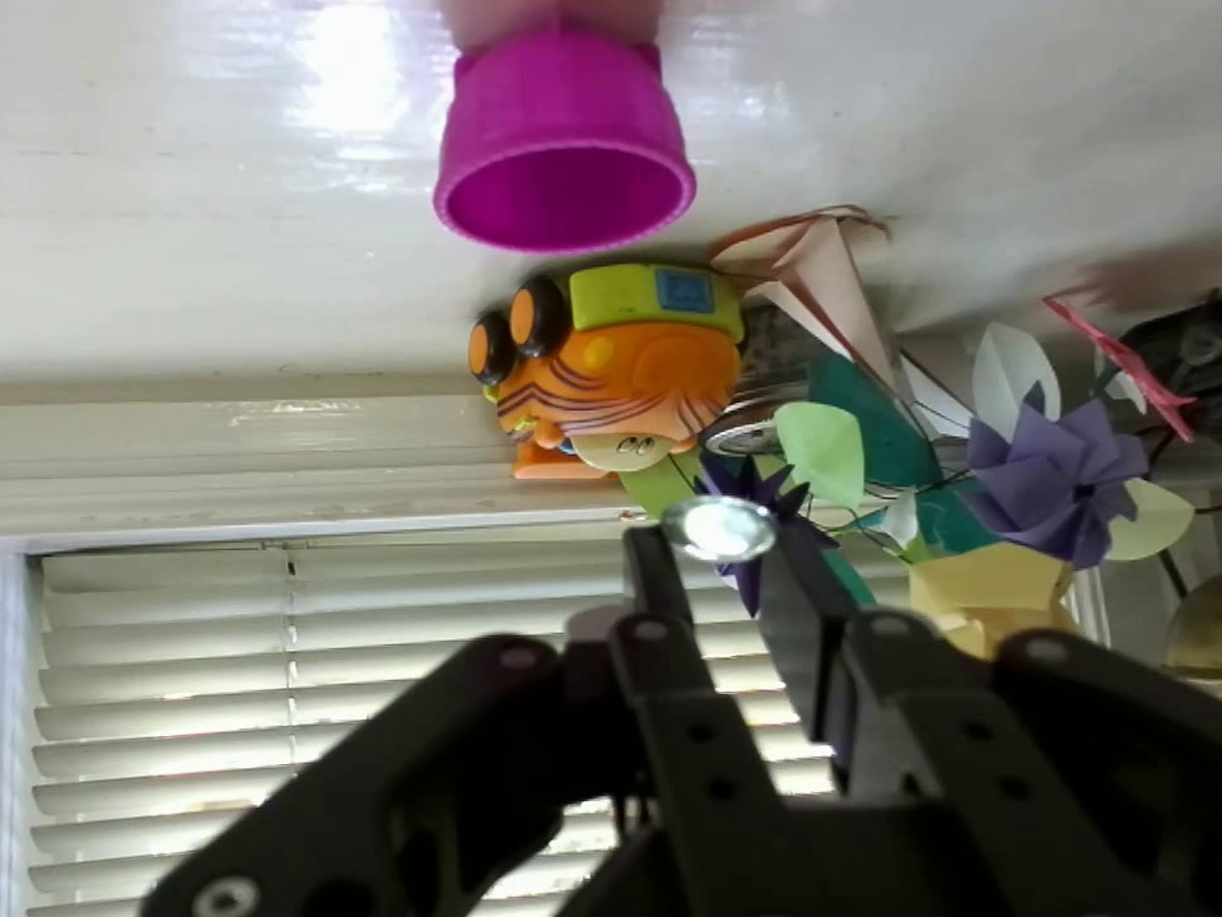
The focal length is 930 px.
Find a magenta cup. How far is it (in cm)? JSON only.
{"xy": [567, 176], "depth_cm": 23.2}
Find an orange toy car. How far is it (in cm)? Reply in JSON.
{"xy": [606, 364], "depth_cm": 33.2}
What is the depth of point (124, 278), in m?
0.327
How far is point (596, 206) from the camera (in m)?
0.233
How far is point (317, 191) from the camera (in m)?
0.271
